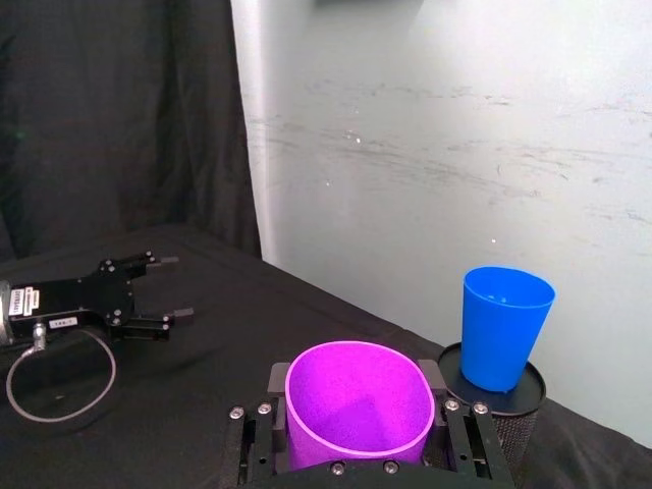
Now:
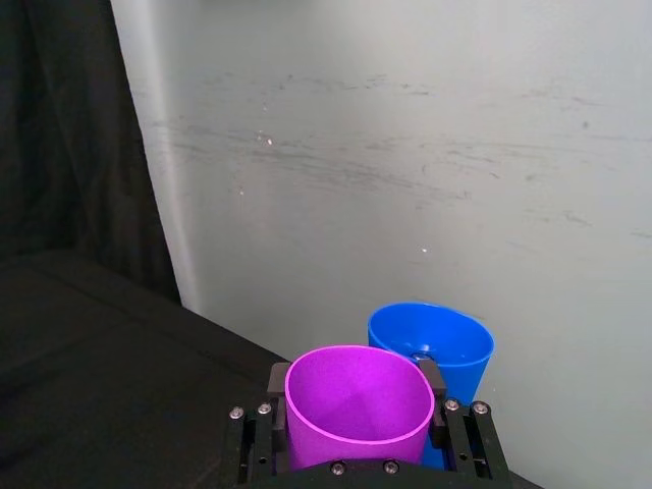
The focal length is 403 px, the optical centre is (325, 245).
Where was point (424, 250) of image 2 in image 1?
[493, 240]
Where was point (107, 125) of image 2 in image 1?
[219, 122]
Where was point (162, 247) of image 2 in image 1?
[253, 227]
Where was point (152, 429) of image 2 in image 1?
[285, 353]
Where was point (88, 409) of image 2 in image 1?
[235, 336]
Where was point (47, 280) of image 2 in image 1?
[177, 246]
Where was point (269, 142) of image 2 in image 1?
[358, 140]
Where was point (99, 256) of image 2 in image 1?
[202, 232]
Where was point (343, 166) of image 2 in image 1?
[425, 164]
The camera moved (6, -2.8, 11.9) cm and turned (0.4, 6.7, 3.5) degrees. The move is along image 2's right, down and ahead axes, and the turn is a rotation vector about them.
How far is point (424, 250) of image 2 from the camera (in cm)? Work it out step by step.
Match in image 1: (493, 240)
Lens distortion: small
With the camera's turn undone = (493, 240) rotated by (-0.4, -6.7, -3.5) degrees = (440, 235)
Disparity in x = 440 - 424 = 16 px
Pixels from centre = 440 - 325 = 115 px
Depth = (focal length · move right - pixels from centre · move ahead) / disparity = (403 · 6 - 115 · 11.9) / 16 = (2418 - 1368.5) / 16 = 1049.5 / 16 = 65.6 cm
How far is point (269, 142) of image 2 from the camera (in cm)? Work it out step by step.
Match in image 1: (358, 140)
Lens distortion: small
With the camera's turn undone = (358, 140) rotated by (-0.4, -6.7, -3.5) degrees = (304, 143)
Disparity in x = 304 - 269 = 35 px
Pixels from centre = 304 - 325 = -21 px
Depth = (focal length · move right - pixels from centre · move ahead) / disparity = (403 · 6 - (-21) · 11.9) / 35 = (2418 - (-249.9)) / 35 = 2667.9 / 35 = 76.2 cm
